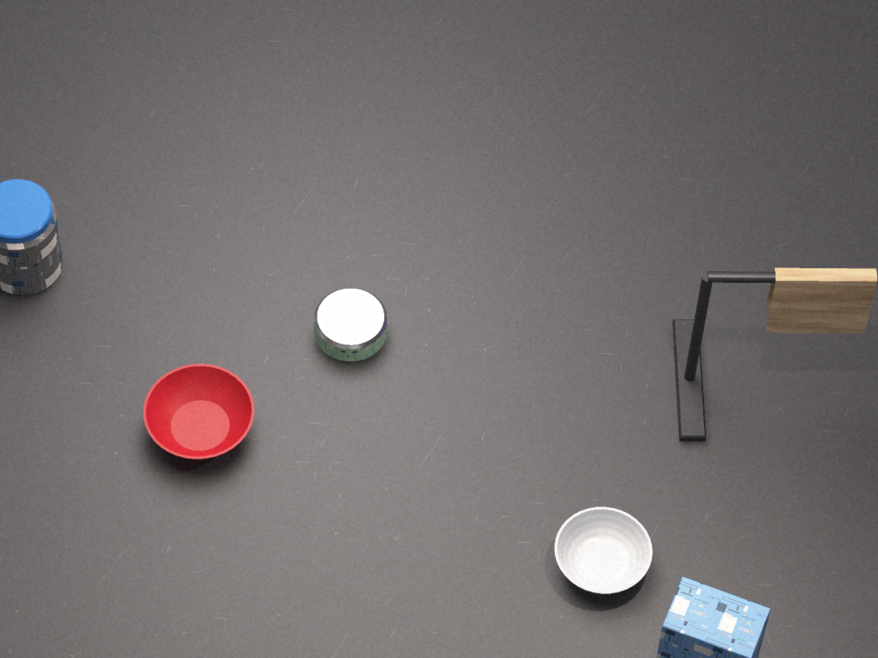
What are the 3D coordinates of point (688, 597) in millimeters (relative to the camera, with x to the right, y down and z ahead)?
(260, 281, 3138)

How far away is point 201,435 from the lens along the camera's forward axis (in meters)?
3.415

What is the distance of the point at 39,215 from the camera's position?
11.262 ft

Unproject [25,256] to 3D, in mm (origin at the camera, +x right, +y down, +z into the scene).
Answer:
(-474, -83, 3444)

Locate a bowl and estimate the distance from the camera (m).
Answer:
[198, 411], 3.432 m

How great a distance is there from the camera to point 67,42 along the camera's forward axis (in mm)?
3718

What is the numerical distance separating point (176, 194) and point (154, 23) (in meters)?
0.263

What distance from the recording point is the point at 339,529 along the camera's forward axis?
3.358 meters

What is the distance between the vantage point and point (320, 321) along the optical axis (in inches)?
136.42

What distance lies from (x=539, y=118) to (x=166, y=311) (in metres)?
0.527

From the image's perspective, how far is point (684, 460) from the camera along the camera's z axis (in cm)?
341.7

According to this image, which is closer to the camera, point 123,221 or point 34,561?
point 34,561

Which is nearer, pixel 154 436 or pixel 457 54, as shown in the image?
pixel 154 436

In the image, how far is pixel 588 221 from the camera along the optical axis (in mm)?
3592

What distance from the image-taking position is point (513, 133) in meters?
3.660

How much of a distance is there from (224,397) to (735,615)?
670mm

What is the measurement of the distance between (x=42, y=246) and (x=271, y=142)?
1.138 ft

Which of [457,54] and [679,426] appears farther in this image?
[457,54]
